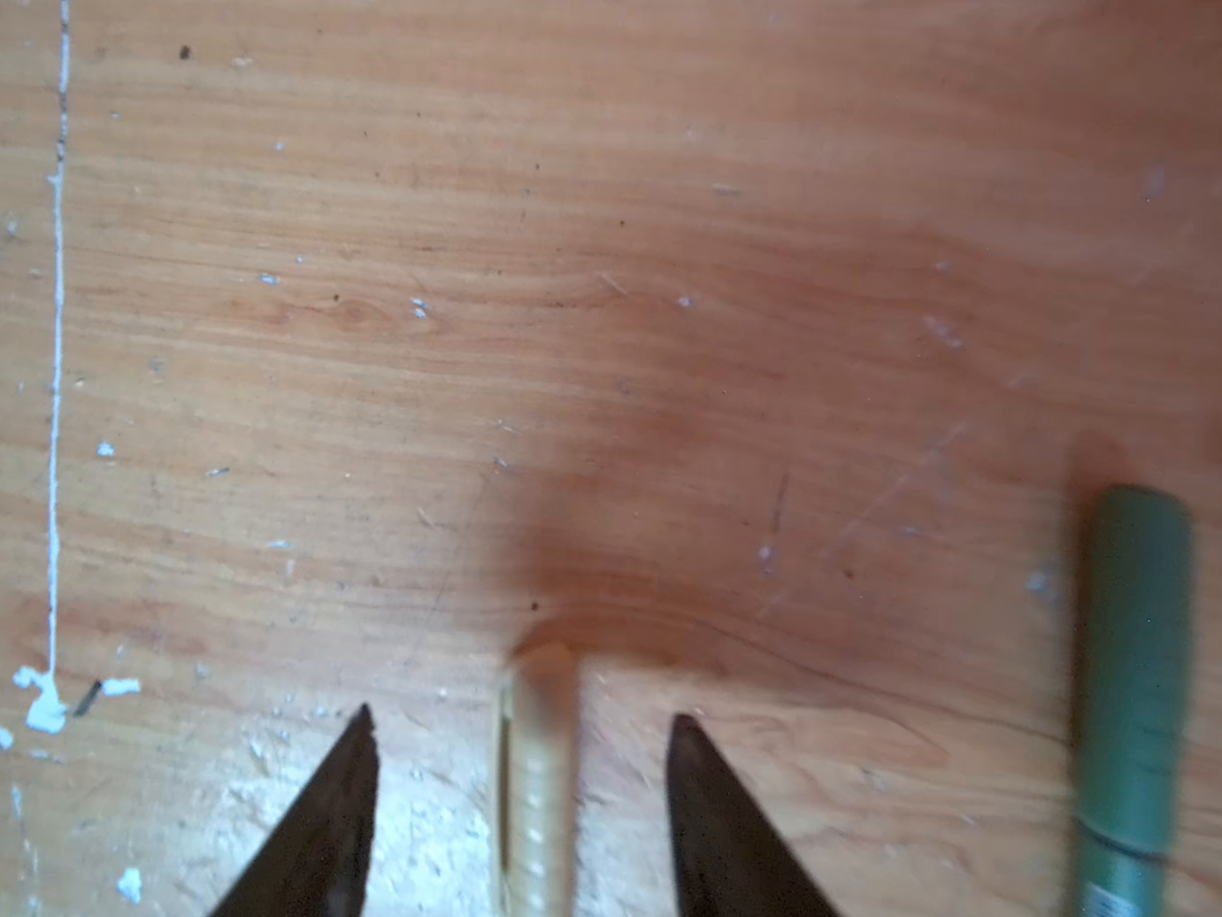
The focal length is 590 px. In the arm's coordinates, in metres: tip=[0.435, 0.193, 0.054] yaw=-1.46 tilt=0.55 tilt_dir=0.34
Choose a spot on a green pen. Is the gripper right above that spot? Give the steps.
Green pen: at (1140, 527)
Spot straight below the gripper: (549, 677)
Gap right in the picture ≈ 0.106 m
Gap up in the picture ≈ 0.032 m
Picture right, in the arm's axes = (cos(yaw), sin(yaw)) = (cos(-1.46), sin(-1.46)) = (0.111, -0.994)
Picture up, in the arm's axes = (-sin(yaw), cos(yaw)) = (0.994, 0.111)
Move = gap right × picture right + gap up × picture up = 0.106 × (0.111, -0.994) + 0.032 × (0.994, 0.111) = (0.044, -0.102) m
Target = tip + move = (0.435, 0.193) + (0.044, -0.102) = (0.479, 0.091) m
Length of the move = √(0.044² + (-0.102)²) = 0.111 m
Lined up (within 0.02 m)? 0.111 ≥ 0.02, so no
